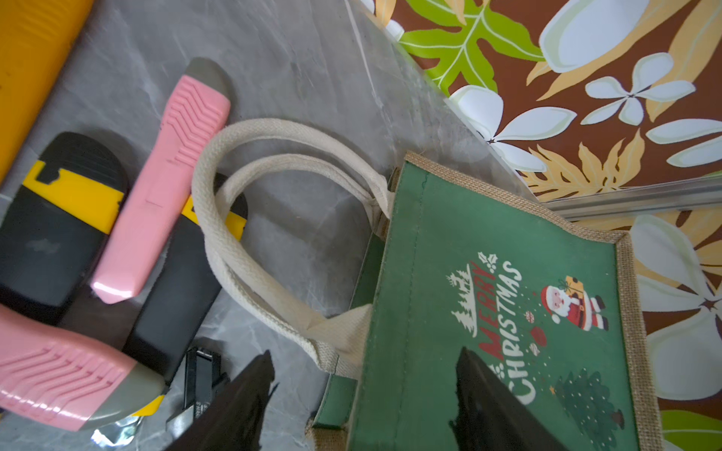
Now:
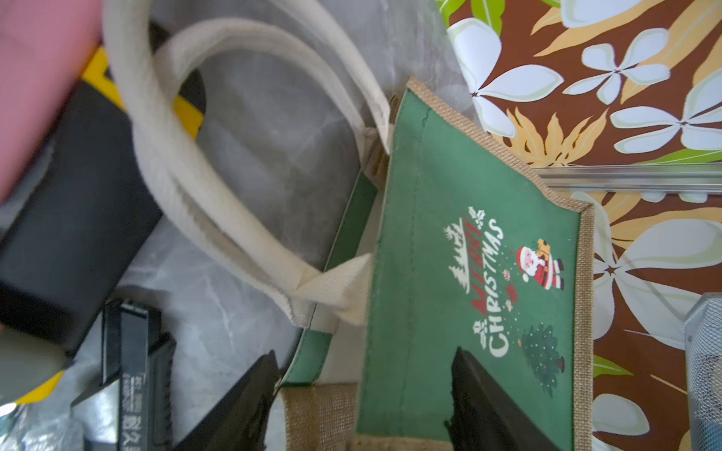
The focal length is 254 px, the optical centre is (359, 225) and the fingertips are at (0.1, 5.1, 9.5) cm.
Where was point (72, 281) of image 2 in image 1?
[171, 334]
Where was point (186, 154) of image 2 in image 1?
[229, 245]
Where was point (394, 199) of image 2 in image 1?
[393, 256]
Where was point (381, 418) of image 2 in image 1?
[373, 447]
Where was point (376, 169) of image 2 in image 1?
[385, 230]
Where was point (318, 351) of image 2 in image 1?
[345, 396]
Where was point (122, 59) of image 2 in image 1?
[198, 200]
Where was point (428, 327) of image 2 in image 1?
[425, 369]
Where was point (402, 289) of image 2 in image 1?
[398, 334]
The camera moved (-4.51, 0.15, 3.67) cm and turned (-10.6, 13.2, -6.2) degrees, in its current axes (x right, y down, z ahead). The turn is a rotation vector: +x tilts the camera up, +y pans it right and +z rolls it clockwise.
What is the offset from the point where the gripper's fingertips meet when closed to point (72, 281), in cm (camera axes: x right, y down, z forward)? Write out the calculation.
Same point in image 1: (171, 334)
Lens distortion: small
Corrected for the turn = (171, 334) rotated by (10.6, -13.2, 6.2) degrees = (65, 273)
Parallax in y = 273 - 281 = -8 px, too small to triangulate
Estimated depth ≈ 9.5 cm
Right of the camera = (x - centre x) * depth / focal length = (72 - 359) * 9.5 / 254 = -10.7 cm
Down from the camera = (y - centre y) * depth / focal length = (281 - 225) * 9.5 / 254 = 2.1 cm
Offset = (right, down, depth) - fingertips = (-10.7, 2.1, 9.5) - (0.1, 5.1, 9.5) = (-10.8, -3.0, 0.0) cm
Would the fingertips close on that exact spot? no
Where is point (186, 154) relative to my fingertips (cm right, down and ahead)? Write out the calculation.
Same point in image 1: (229, 245)
Lens distortion: small
Corrected for the turn = (229, 245) rotated by (10.6, -13.2, 6.2) degrees = (143, 177)
Parallax in x = 143 - 186 = -43 px
Pixels from centre = 143 - 359 = -216 px
Depth = (focal length * move right - pixels from centre * move ahead) / parallax = (254 * (-4.51) - (-216) * 3.67) / (-43) = (-1145.54 - (-792.72)) / (-43) = -352.82 / (-43) = 8.2 cm
Right of the camera = (x - centre x) * depth / focal length = (186 - 359) * 8.2 / 254 = -5.6 cm
Down from the camera = (y - centre y) * depth / focal length = (154 - 225) * 8.2 / 254 = -2.3 cm
Offset = (right, down, depth) - fingertips = (-5.6, -2.3, 8.2) - (0.1, 5.1, 9.5) = (-5.7, -7.4, -1.3) cm
Would the fingertips close on that exact spot? no
